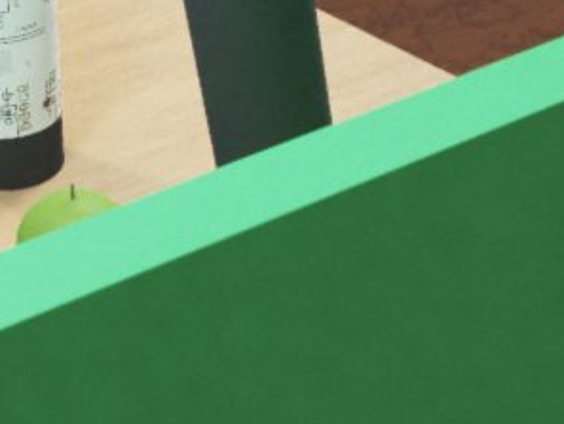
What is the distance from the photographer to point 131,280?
0.818 ft

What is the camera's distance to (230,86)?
0.68 meters

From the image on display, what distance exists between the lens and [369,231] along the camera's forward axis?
0.28m

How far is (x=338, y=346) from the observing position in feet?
0.97

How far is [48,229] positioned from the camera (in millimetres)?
817
